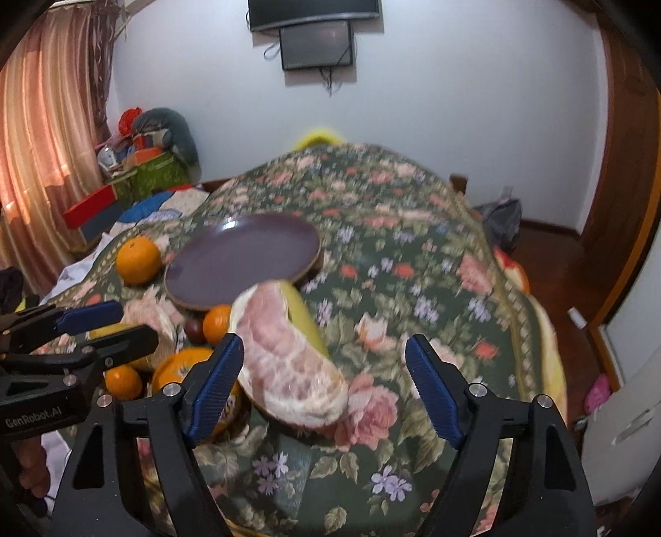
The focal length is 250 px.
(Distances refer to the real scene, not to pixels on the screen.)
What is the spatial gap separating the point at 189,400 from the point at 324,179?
1.895 ft

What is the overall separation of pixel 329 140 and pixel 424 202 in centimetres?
111.4

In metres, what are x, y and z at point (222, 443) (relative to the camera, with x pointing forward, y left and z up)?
(0.126, 0.064, -0.106)

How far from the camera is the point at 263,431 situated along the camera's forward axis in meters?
0.136

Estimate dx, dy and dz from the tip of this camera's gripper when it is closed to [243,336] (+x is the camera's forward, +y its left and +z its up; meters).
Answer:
(0.024, 0.051, -0.003)

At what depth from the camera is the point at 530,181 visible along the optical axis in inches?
48.17

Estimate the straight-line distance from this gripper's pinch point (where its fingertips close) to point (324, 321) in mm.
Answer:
84

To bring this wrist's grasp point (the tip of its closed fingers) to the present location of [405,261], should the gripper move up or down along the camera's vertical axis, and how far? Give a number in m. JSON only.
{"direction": "up", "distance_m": 0.050}

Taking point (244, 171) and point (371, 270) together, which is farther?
point (244, 171)

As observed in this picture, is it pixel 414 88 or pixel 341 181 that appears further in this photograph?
pixel 414 88

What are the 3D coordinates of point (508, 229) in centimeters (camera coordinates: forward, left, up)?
(109.5, -99.4, 23.7)

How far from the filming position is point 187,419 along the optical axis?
0.202ft

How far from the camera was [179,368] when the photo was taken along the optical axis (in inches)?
5.16

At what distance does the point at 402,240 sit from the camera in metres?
0.304

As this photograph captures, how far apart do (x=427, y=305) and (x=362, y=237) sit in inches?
4.90

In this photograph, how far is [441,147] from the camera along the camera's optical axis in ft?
4.157

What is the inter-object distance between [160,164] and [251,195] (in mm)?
1252

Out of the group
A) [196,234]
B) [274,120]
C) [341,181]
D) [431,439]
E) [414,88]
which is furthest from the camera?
[274,120]

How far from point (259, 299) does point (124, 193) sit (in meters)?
1.750

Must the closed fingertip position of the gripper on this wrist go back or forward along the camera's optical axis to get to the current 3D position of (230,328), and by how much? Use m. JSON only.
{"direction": "forward", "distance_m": 0.036}

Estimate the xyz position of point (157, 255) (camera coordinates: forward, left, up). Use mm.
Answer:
(283, 216, 24)

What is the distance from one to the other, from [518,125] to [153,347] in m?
1.848

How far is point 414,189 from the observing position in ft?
1.674

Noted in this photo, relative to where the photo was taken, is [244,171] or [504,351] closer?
[504,351]

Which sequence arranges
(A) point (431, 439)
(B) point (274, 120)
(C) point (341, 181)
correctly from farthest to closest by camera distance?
(B) point (274, 120) > (C) point (341, 181) > (A) point (431, 439)

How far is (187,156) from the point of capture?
1.428 m

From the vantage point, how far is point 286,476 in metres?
0.112
